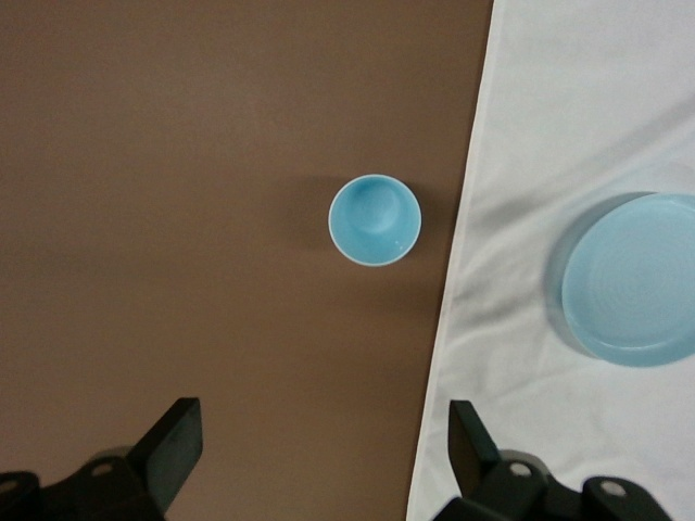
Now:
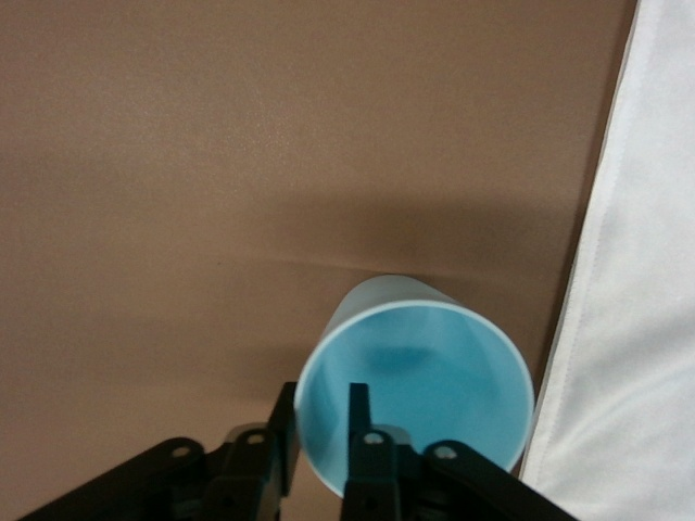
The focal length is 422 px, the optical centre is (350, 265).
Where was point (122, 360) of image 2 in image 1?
[240, 229]
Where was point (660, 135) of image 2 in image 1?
[505, 105]
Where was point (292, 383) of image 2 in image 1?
on the gripper
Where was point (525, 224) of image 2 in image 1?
[439, 153]
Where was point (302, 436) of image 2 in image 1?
on the gripper
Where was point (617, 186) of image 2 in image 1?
[485, 132]
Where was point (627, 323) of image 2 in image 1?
[495, 204]
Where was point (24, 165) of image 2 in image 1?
[194, 132]
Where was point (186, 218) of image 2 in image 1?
[271, 155]
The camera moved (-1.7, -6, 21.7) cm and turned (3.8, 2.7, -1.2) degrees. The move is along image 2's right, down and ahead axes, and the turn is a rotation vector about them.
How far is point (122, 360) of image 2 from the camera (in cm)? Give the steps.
In image 1: (240, 229)
Lens distortion: small
Corrected for the turn = (240, 229) rotated by (-3.8, -2.7, 1.2) degrees = (219, 254)
Parallax in y = 254 - 360 = -106 px
Pixels from centre = 254 - 265 = -11 px
Depth = (focal length * move down - pixels from centre * move ahead) / parallax = (422 * (-6) - (-11) * 21.7) / (-106) = (-2532 - (-238.7)) / (-106) = -2293.3 / (-106) = 21.6 cm
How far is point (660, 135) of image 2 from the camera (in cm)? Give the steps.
In image 1: (505, 105)
Lens distortion: small
Corrected for the turn = (505, 105) rotated by (-3.8, -2.7, 1.2) degrees = (483, 141)
Parallax in x = 483 - 660 = -177 px
Pixels from centre = 483 - 350 = 133 px
Depth = (focal length * move right - pixels from centre * move ahead) / parallax = (422 * (-1.7) - 133 * 21.7) / (-177) = (-717.4 - 2886.1) / (-177) = -3603.5 / (-177) = 20.4 cm
